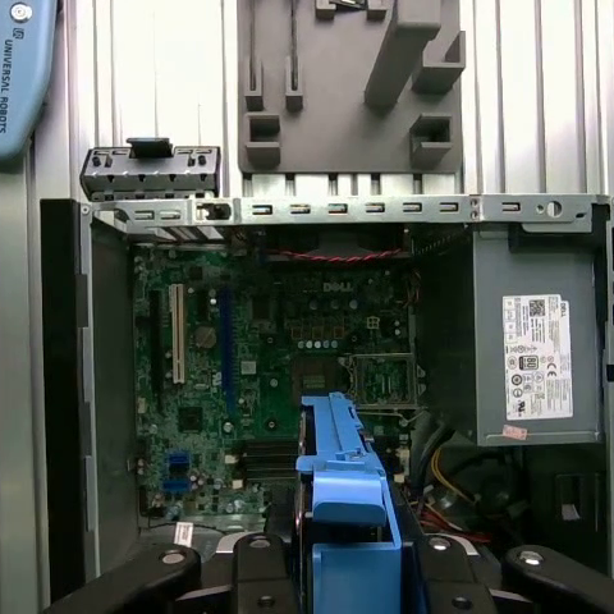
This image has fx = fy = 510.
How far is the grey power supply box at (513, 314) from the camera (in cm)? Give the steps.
Actual size ≈ 13.3 cm
Opposite edges: (513, 227), (513, 441)
Apparent size = 441 − 227 = 214 px
Distance from the camera = focal length × actual size / apparent size = 510 × 13.3 / 214 = 31.7 cm
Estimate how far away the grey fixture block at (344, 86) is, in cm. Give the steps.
Actual size ≈ 20.6 cm
Opposite edges: (238, 86), (459, 86)
Apparent size = 459 − 238 = 221 px
Distance from the camera = focal length × actual size / apparent size = 510 × 20.6 / 221 = 47.5 cm
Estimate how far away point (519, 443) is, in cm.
31.5
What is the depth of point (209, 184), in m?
0.34
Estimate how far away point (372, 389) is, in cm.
45.1
